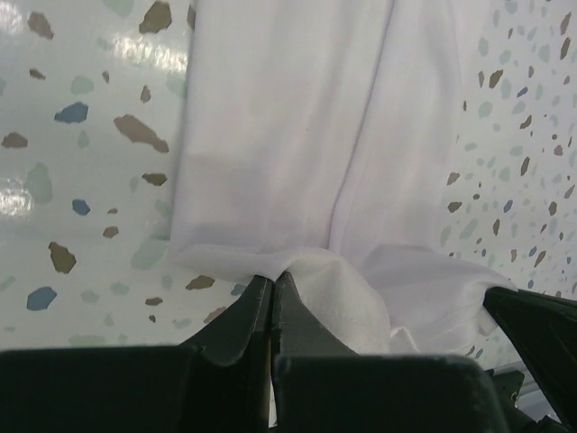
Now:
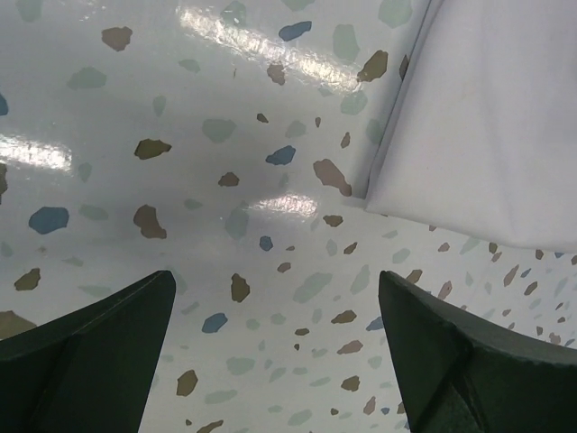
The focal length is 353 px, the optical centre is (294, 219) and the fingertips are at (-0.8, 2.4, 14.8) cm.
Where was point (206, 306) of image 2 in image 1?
[24, 280]
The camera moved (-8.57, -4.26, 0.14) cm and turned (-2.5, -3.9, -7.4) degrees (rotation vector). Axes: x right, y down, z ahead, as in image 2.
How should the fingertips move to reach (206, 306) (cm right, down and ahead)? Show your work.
In image 1: (24, 280)
Lens distortion: small
Without the rotation = (24, 280) rotated by (2.5, 3.9, 7.4) degrees = (57, 230)
Disparity in x = 57 - 206 = -149 px
Pixels from centre = 57 - 294 = -237 px
Depth = (focal length * move right - pixels from centre * move ahead) / disparity = (353 * (-8.57) - (-237) * 0.14) / (-149) = (-3025.21 - (-33.18)) / (-149) = -2992.03 / (-149) = 20.1 cm
Right of the camera = (x - centre x) * depth / focal length = (206 - 294) * 20.1 / 353 = -5.0 cm
Down from the camera = (y - centre y) * depth / focal length = (306 - 219) * 20.1 / 353 = 5.0 cm
Offset = (right, down, depth) - fingertips = (-5.0, 5.0, 20.1) - (-0.8, 2.4, 14.8) = (-4.2, 2.6, 5.3) cm
Between the fingers? no
